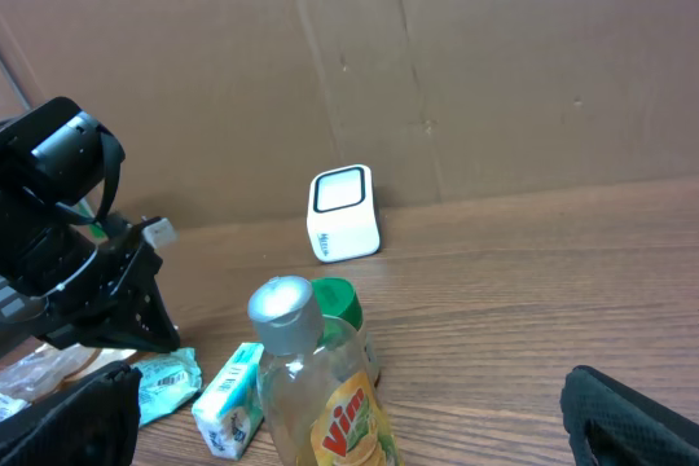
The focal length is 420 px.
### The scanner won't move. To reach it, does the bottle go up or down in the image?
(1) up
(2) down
1

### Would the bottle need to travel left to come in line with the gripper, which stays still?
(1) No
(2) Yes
1

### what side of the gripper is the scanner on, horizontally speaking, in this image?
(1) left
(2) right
1

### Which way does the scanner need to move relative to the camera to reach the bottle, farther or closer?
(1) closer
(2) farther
1

